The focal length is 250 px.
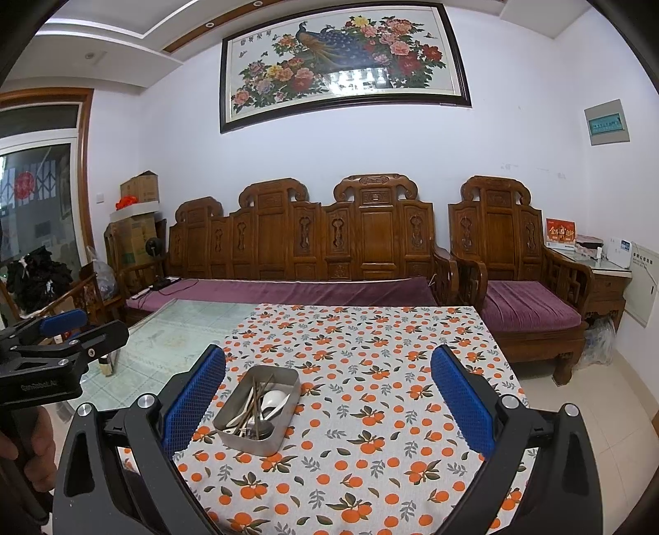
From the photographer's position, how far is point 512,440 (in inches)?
1.86

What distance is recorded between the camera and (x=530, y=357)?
0.841 metres

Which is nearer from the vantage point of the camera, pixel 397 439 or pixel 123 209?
pixel 397 439

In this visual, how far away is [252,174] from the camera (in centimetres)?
168.3

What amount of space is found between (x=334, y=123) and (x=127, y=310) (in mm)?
1990

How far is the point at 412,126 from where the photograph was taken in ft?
4.386

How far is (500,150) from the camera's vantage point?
3.991ft

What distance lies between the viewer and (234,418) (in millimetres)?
434

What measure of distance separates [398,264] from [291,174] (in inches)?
36.57

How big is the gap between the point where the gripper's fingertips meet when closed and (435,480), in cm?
36.8

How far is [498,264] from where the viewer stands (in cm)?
133.5

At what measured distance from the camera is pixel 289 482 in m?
0.310

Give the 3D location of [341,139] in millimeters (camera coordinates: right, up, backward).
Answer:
(86, 900, -1474)

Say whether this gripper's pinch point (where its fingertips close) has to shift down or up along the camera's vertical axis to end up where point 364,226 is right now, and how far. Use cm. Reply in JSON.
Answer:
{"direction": "up", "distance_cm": 35.4}

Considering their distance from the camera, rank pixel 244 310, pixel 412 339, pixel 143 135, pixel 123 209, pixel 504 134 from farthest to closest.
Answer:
pixel 143 135 > pixel 123 209 > pixel 504 134 > pixel 244 310 > pixel 412 339

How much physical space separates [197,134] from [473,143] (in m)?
2.102

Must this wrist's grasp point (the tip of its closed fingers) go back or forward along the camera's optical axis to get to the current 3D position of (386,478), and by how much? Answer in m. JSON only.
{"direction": "forward", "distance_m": 0.178}

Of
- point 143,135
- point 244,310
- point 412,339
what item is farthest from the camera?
point 143,135

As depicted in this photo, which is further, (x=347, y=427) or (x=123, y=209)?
(x=123, y=209)

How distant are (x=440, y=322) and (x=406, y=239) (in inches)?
32.06

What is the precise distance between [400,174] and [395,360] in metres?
1.234

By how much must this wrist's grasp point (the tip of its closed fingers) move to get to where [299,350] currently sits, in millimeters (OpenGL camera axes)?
(-83, -170, -569)

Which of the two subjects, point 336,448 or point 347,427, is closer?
point 336,448

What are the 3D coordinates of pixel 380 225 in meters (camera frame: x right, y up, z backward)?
(0.324, 0.322, -1.513)

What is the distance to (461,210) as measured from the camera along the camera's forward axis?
1379 millimetres

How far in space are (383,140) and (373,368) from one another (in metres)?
1.383

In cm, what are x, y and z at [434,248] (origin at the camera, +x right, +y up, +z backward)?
(58.5, 15.9, -130.0)
